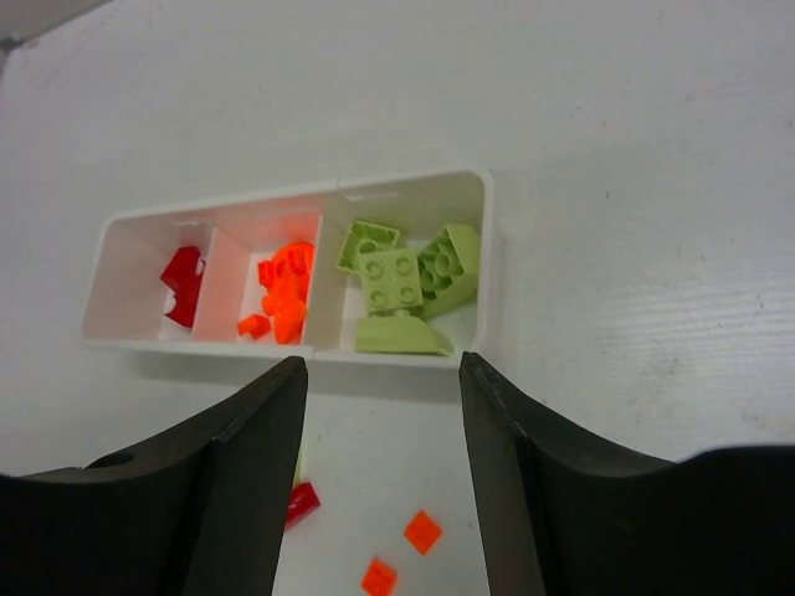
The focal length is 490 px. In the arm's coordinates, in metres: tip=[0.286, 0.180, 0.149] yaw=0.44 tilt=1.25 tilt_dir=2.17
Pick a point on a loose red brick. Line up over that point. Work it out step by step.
Loose red brick: pixel (302, 501)
Spot straight below the gripper: (497, 411)
Gap right in the picture ≈ -0.118 m
Gap up in the picture ≈ -0.046 m
Picture right, in the arm's axes = (cos(yaw), sin(yaw)) = (cos(0.44), sin(0.44)) = (0.905, 0.426)
Picture up, in the arm's axes = (-sin(yaw), cos(yaw)) = (-0.426, 0.905)
Move = gap right * picture right + gap up * picture up = -0.118 * (0.905, 0.426) + (-0.046) * (-0.426, 0.905) = (-0.087, -0.092) m
Target = tip + move = (0.286, 0.180) + (-0.087, -0.092) = (0.199, 0.088) m
Distance to move = sqrt((-0.087)^2 + (-0.092)^2) = 0.127 m
Already lined up (within 0.02 m)? 0.127 >= 0.02, so no
